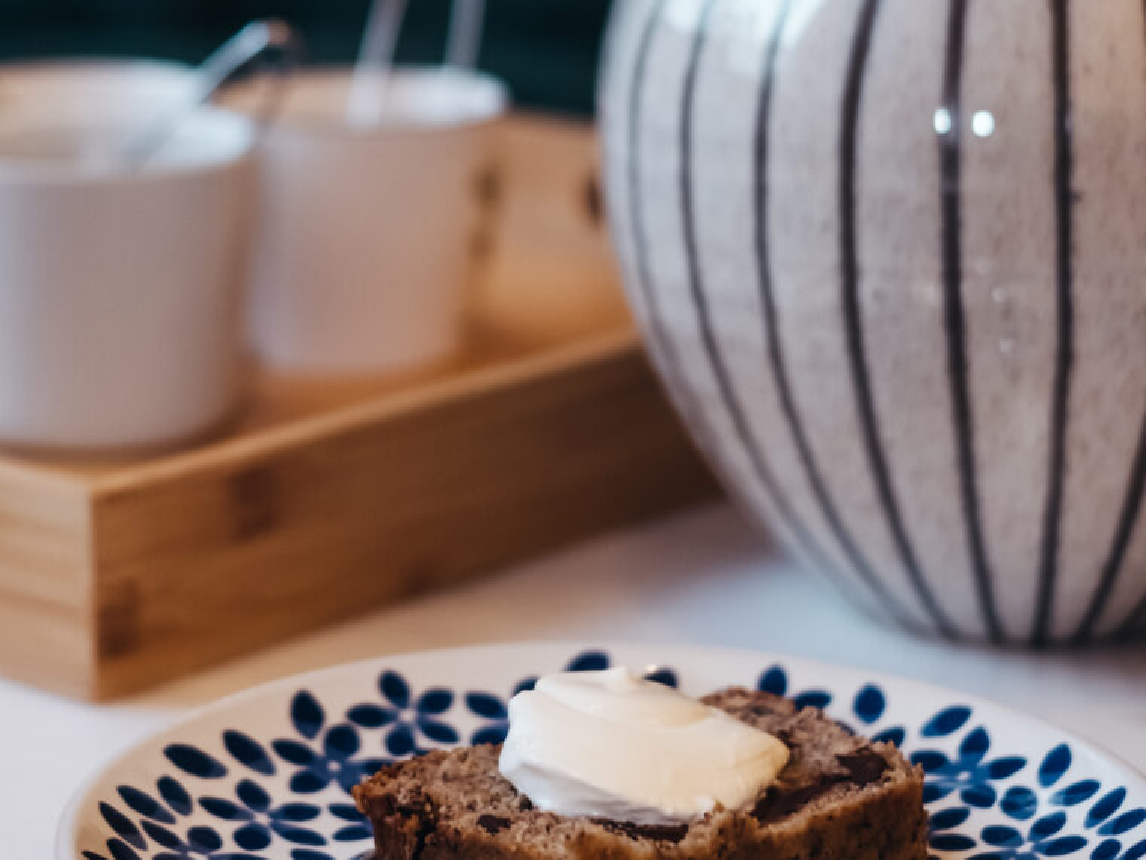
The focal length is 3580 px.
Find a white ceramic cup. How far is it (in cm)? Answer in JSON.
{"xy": [56, 264], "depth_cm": 82.7}
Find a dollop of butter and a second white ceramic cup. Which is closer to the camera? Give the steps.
Dollop of butter: pixel (631, 749), depth ~ 64.4 cm
Second white ceramic cup: pixel (371, 221), depth ~ 92.0 cm
Comparison: 64.4 < 92.0
Closer: dollop of butter
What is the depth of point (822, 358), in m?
0.750
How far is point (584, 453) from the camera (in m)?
0.881
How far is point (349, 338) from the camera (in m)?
0.931
